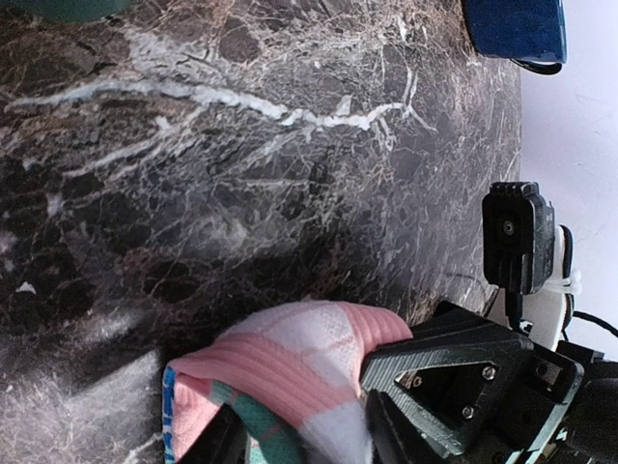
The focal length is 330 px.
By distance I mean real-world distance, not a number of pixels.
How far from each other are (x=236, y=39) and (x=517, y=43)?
248mm

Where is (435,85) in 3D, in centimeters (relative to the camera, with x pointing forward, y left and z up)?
(19.9, -9.2, 10.1)

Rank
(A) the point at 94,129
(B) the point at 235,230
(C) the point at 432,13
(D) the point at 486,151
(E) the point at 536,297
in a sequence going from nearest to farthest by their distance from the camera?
(A) the point at 94,129 < (B) the point at 235,230 < (E) the point at 536,297 < (C) the point at 432,13 < (D) the point at 486,151

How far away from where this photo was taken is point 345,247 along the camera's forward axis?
0.540ft

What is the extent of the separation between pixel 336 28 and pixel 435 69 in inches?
4.08

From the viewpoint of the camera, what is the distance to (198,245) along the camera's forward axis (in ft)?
0.356

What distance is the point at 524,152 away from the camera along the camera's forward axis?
49.1 centimetres

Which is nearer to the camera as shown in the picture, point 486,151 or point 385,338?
point 385,338

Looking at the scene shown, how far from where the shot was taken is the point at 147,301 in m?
0.099

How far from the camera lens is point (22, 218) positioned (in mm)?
67

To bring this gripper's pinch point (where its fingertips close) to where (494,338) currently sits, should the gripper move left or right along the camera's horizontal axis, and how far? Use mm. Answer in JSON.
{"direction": "right", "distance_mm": 85}

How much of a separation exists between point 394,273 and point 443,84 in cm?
13.9

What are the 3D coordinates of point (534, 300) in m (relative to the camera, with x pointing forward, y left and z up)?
(0.144, -0.125, -0.036)

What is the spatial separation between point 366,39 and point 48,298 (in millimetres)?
170

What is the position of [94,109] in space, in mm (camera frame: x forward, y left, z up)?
(75, 57, 34)

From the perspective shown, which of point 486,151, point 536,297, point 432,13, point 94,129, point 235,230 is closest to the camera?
point 94,129

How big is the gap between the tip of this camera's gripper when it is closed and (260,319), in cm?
3.5

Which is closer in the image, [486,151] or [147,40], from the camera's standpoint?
[147,40]

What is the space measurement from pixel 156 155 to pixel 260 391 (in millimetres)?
75

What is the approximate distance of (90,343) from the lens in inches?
3.40

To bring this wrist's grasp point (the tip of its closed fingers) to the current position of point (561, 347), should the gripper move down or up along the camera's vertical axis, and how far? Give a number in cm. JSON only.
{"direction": "down", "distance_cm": 4.2}

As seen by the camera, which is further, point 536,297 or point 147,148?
point 536,297

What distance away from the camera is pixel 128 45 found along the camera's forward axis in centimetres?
7.6

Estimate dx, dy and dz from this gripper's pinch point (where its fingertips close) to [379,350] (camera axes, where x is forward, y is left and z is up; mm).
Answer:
(29, -28, 9)

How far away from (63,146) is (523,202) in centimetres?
17.8

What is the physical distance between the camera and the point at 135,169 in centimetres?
8.8

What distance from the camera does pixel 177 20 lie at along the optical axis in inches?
3.28
